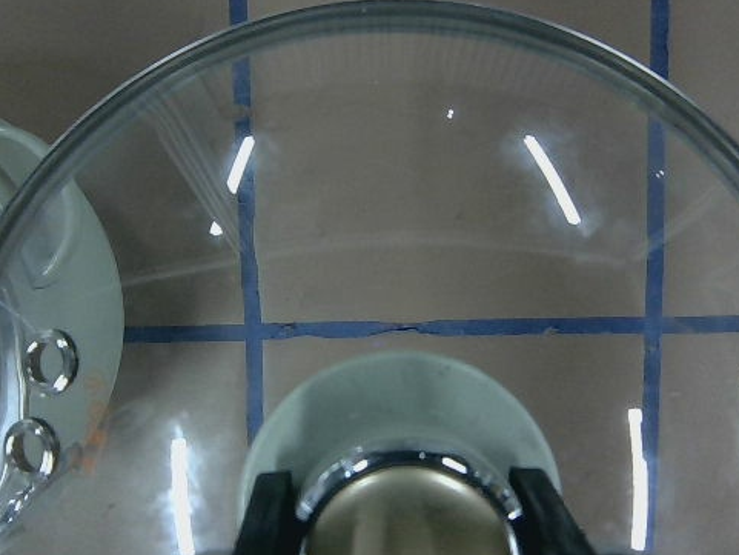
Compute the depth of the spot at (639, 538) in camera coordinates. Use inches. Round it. Approximately 15 in.
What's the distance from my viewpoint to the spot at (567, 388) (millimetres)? 422 mm or so.
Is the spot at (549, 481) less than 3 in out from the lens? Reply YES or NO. NO
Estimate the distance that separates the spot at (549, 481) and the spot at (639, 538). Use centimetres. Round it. Around 29 cm.
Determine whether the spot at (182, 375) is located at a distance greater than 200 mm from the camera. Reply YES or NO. YES
